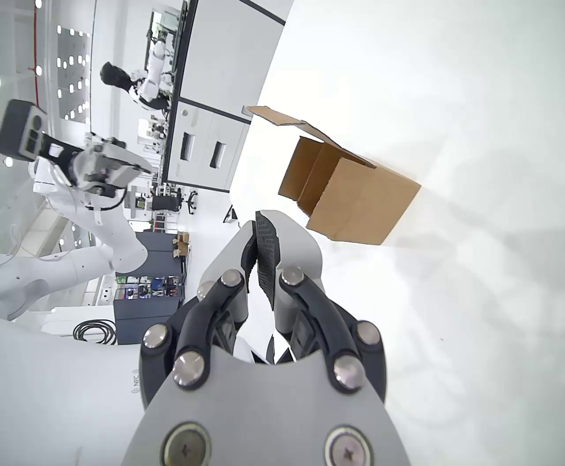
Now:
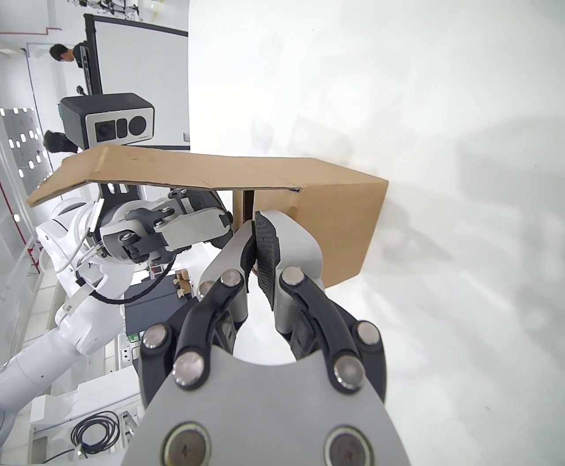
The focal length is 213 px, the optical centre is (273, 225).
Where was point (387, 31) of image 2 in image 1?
[452, 90]
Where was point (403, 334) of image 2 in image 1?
[399, 285]
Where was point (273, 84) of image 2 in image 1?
[355, 94]
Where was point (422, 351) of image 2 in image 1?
[409, 297]
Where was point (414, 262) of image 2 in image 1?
[422, 237]
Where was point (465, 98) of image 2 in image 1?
[483, 145]
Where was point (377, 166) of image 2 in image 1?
[417, 172]
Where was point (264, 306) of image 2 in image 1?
hidden
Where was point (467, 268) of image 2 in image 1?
[454, 244]
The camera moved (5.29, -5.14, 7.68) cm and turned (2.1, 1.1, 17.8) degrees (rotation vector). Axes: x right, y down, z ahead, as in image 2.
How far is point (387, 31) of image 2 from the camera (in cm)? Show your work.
In image 1: (452, 90)
Lens distortion: too large to triangulate
Estimated depth ≈ 12.3 cm
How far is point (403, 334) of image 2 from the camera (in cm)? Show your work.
In image 1: (399, 285)
Lens distortion: too large to triangulate
Estimated depth ≈ 15.0 cm
